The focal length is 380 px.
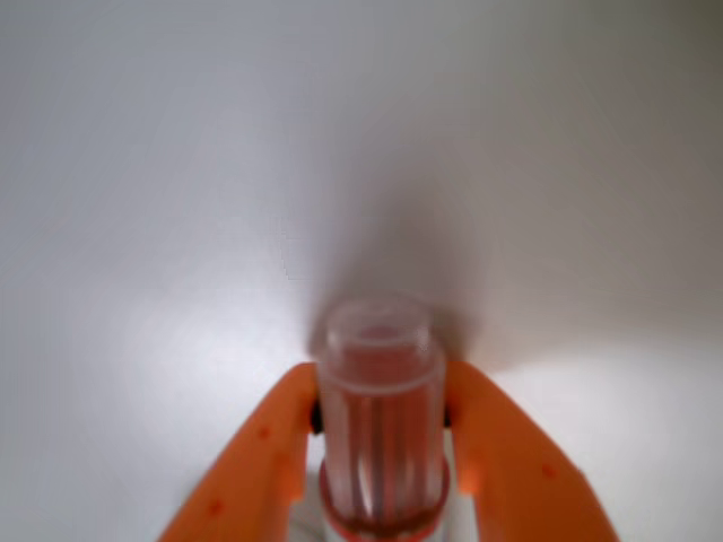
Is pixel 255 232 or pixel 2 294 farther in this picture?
pixel 2 294

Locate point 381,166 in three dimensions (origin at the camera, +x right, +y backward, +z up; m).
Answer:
(0.002, -0.103, 0.030)

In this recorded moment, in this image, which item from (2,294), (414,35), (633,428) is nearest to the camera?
(414,35)

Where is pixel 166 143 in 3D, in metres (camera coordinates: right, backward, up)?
(-0.060, -0.111, 0.039)

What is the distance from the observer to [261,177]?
110mm

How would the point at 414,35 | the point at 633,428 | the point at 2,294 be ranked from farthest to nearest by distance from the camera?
the point at 2,294
the point at 633,428
the point at 414,35

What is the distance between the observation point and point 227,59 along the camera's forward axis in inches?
4.00

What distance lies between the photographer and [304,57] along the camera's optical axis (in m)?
0.098

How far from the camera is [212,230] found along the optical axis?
0.384 feet

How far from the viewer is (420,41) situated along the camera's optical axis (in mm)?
93

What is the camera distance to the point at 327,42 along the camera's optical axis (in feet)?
0.317

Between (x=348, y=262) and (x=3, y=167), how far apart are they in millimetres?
118

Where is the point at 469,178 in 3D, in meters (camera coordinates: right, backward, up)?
(0.025, -0.100, 0.026)

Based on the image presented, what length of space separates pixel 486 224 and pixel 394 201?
2.5 cm

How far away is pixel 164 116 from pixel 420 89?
7.2 centimetres

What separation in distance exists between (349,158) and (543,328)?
7.2cm

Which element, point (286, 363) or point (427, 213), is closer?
point (427, 213)

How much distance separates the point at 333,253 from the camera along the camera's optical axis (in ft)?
0.370

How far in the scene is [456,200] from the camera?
103 millimetres

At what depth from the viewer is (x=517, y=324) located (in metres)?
0.110

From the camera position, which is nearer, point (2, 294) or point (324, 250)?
point (324, 250)

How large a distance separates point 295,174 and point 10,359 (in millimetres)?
139
